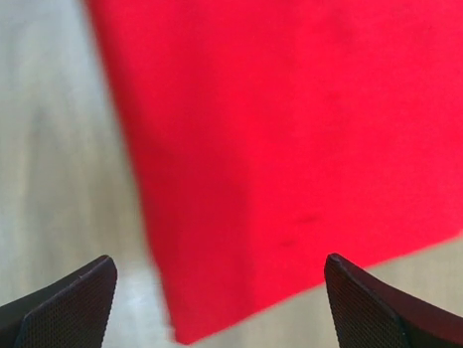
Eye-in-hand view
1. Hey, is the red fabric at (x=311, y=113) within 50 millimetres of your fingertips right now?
No.
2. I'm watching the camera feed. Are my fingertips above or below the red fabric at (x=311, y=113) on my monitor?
Below.
